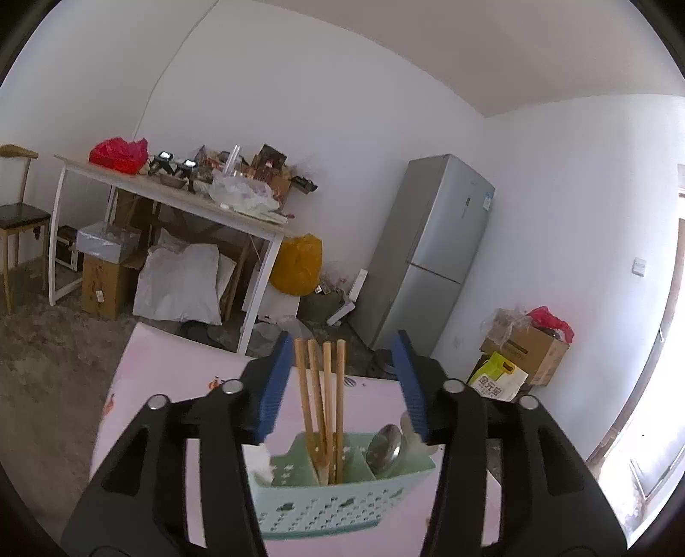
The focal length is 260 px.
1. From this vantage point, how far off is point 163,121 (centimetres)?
157.8 centimetres
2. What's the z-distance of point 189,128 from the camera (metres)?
1.665 metres
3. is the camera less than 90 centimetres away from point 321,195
no
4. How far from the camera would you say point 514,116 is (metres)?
1.892 metres
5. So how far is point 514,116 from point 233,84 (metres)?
2.677 metres
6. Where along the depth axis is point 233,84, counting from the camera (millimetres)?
1673 millimetres
